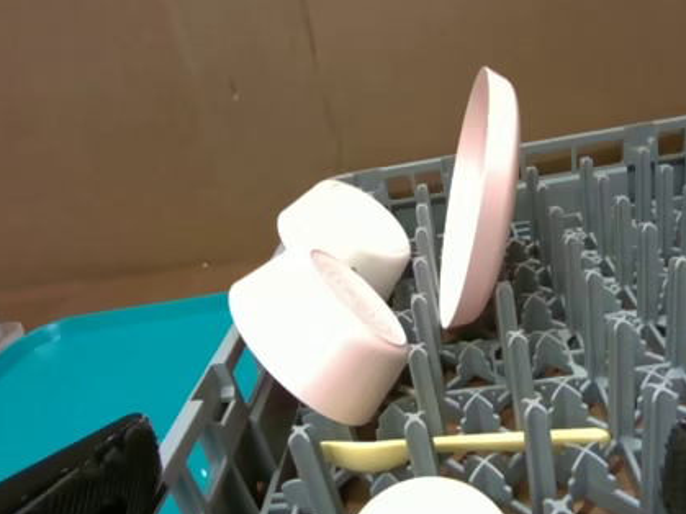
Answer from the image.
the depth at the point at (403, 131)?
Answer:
591 mm
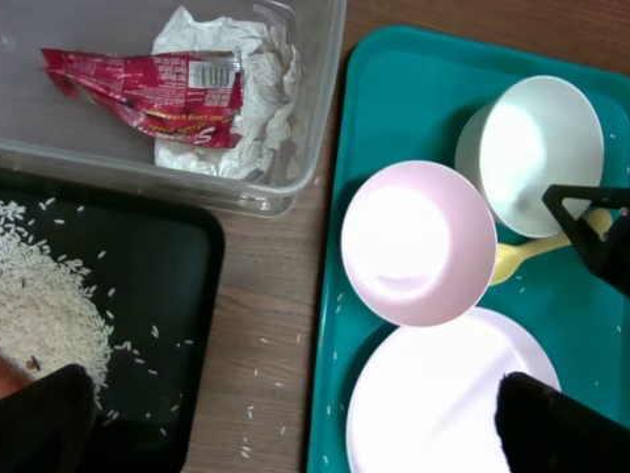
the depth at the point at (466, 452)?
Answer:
356 mm
